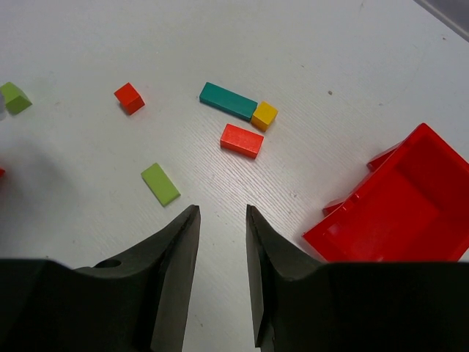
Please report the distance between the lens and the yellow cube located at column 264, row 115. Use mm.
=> About 367 mm
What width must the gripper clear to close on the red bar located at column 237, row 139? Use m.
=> About 0.029 m
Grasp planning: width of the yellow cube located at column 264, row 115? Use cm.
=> About 2.6 cm
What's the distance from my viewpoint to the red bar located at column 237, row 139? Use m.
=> About 0.360 m
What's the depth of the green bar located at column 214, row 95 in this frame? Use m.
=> About 0.383 m
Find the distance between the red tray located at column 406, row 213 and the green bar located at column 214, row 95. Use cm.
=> About 29.4 cm
